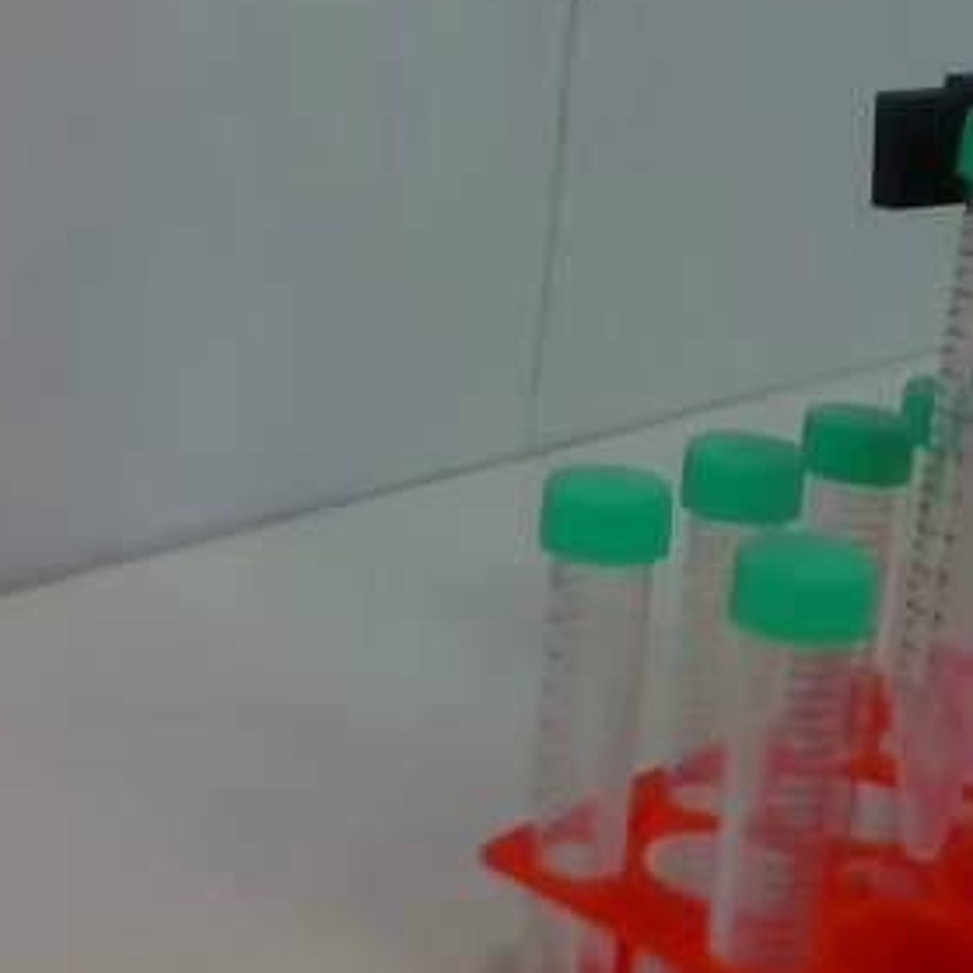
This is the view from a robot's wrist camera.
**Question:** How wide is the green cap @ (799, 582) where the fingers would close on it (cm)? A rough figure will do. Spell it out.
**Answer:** Two centimetres.

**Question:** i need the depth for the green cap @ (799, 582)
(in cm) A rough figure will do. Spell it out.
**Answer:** Thirty-one centimetres.

